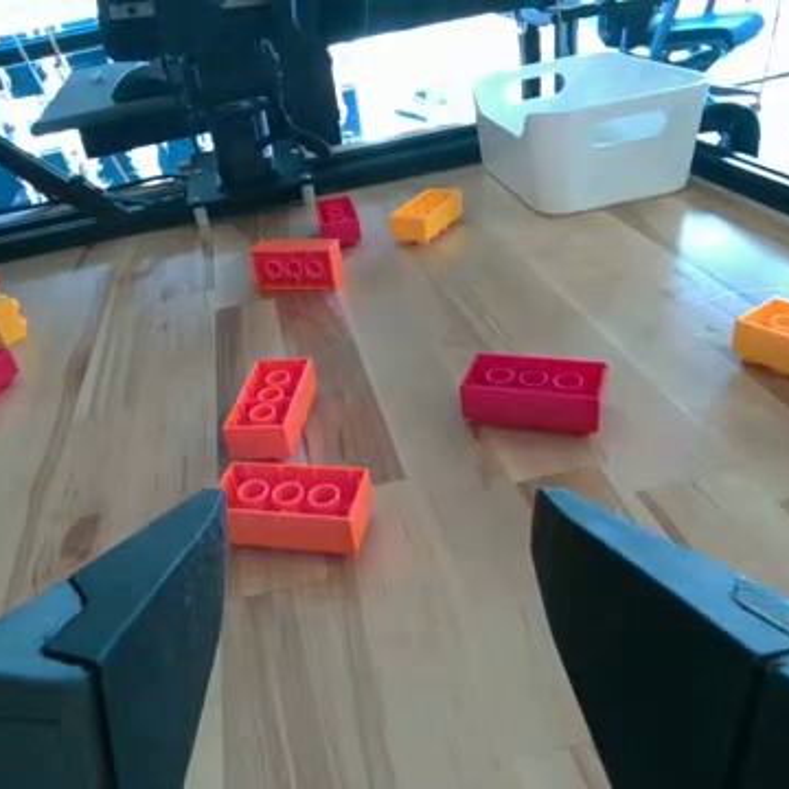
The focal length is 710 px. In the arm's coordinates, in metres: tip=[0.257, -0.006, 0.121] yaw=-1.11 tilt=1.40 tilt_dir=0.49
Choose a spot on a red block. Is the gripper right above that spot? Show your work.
Red block: at (533, 393)
Where the gripper would land: below the picture
Offset right in the picture ≈ 0.070 m
Offset up in the picture ≈ 0.201 m
Picture right, in the arm's axes = (cos(yaw), sin(yaw)) = (cos(-1.11), sin(-1.11)) = (0.445, -0.896)
Picture up, in the arm's axes = (-sin(yaw), cos(yaw)) = (0.896, 0.445)
Move = offset right · picture right + offset up · picture up = 0.070 · (0.445, -0.896) + 0.201 · (0.896, 0.445) = (0.211, 0.027) m
New position = tip + move = (0.257, -0.006) + (0.211, 0.027) = (0.468, 0.021) m
Distance to move = √(0.211² + 0.027²) = 0.213 m
Lined up (within 0.02 m)? 0.213 ≥ 0.02, so no
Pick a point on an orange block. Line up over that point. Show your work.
Orange block: at (299, 505)
Where the gripper would land: below the picture
Offset right in the picture ≈ -0.040 m
Offset up in the picture ≈ 0.148 m
Picture right, in the arm's axes = (cos(yaw), sin(yaw)) = (cos(-1.11), sin(-1.11)) = (0.445, -0.896)
Picture up, in the arm's axes = (-sin(yaw), cos(yaw)) = (0.896, 0.445)
Move = offset right · picture right + offset up · picture up = -0.040 · (0.445, -0.896) + 0.148 · (0.896, 0.445) = (0.115, 0.102) m
New position = tip + move = (0.257, -0.006) + (0.115, 0.102) = (0.372, 0.096) m
Distance to move = √(0.115² + 0.102²) = 0.154 m
Lined up before moving (within 0.02 m)? 0.154 ≥ 0.02, so no
